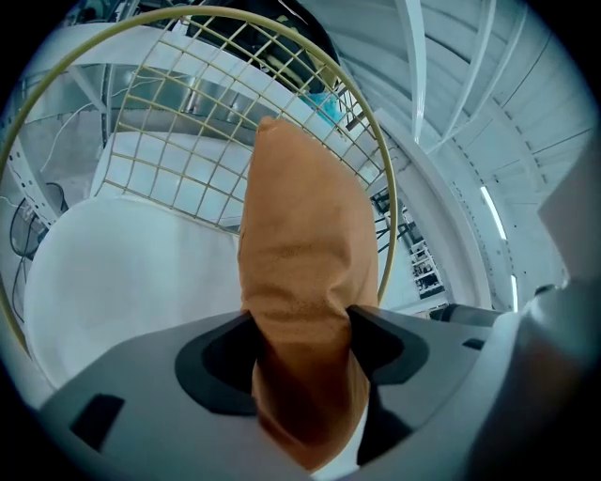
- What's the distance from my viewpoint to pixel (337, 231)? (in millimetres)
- 78 mm or so.
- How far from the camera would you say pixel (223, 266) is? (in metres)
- Around 0.197 m.
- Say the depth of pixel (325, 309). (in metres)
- Somewhere near 0.069 m.
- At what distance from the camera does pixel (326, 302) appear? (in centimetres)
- Its depth is about 6.8 cm.
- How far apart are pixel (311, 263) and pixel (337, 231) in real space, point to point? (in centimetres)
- About 2.3 cm, straight-line.
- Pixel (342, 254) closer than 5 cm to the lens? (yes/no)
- No
